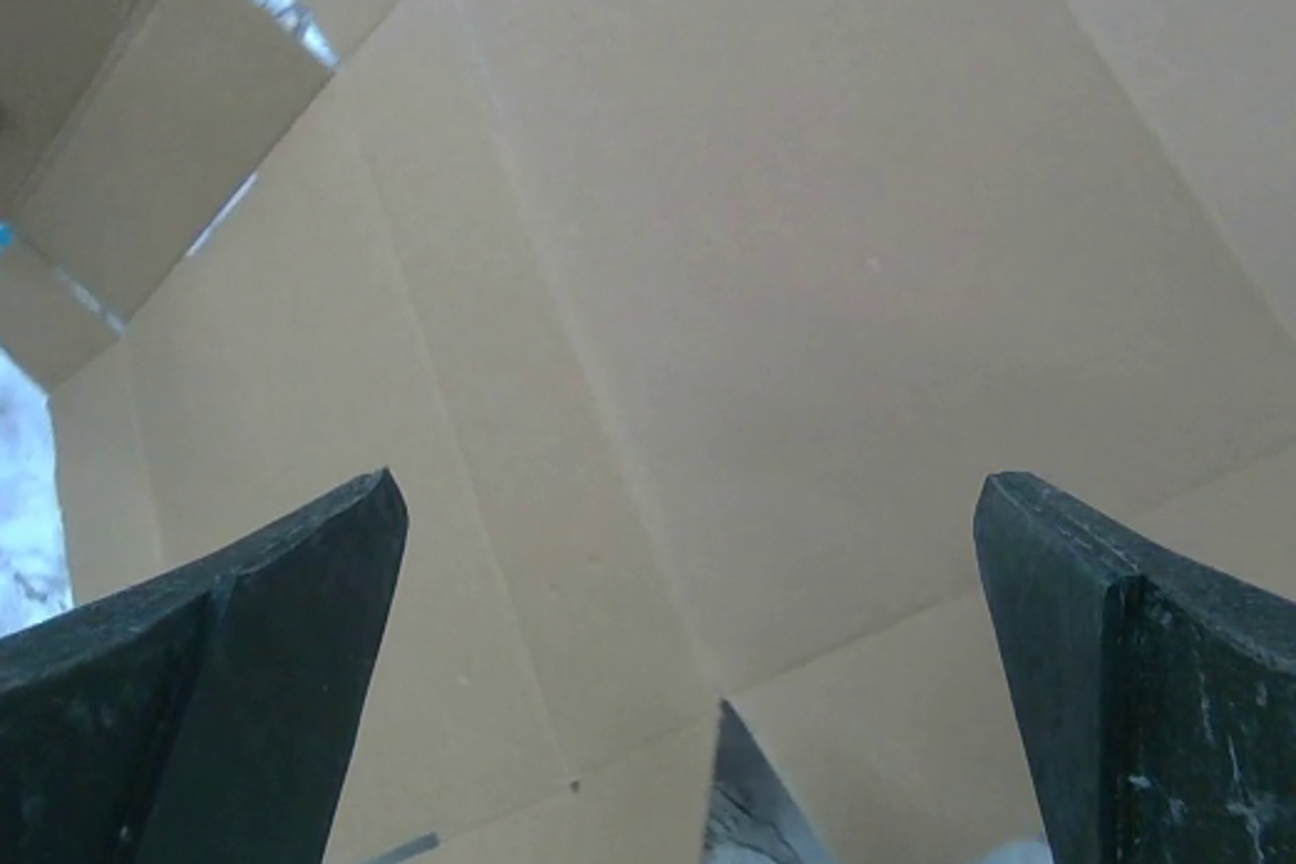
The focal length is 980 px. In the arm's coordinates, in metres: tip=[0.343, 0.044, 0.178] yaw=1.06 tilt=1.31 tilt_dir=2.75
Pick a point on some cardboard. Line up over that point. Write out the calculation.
Cardboard: pixel (768, 197)
Where the gripper would land: (883, 607)
Offset right in the picture ≈ -0.023 m
Offset up in the picture ≈ 0.121 m
Picture right, in the arm's axes = (cos(yaw), sin(yaw)) = (cos(1.06), sin(1.06)) = (0.489, 0.872)
Picture up, in the arm's axes = (-sin(yaw), cos(yaw)) = (-0.872, 0.489)
Move = offset right × picture right + offset up × picture up = -0.023 × (0.489, 0.872) + 0.121 × (-0.872, 0.489) = (-0.117, 0.039) m
Target = tip + move = (0.343, 0.044) + (-0.117, 0.039) = (0.226, 0.083) m
Length of the move = √((-0.117)² + 0.039²) = 0.123 m
Already lined up (within 0.02 m)? 0.123 ≥ 0.02, so no
